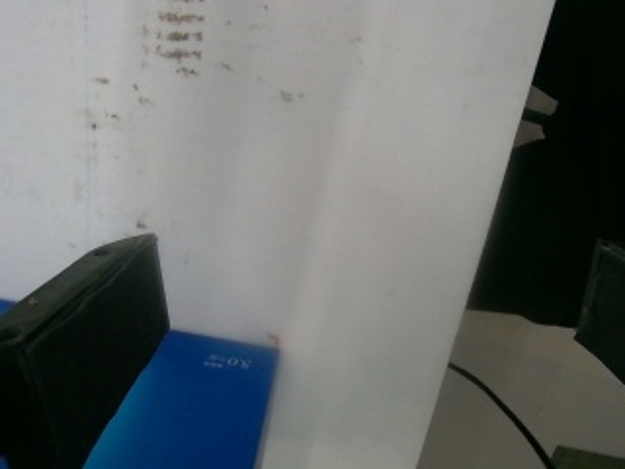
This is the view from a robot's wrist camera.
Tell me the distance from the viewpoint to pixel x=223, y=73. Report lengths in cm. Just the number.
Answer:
28.8
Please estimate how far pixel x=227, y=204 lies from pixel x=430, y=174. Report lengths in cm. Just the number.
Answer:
14.9
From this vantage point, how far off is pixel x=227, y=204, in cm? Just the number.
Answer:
31.5
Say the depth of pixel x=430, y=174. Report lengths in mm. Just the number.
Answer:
302
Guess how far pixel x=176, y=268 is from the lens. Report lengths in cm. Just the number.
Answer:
33.3
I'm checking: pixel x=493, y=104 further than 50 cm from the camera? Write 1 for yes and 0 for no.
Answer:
0
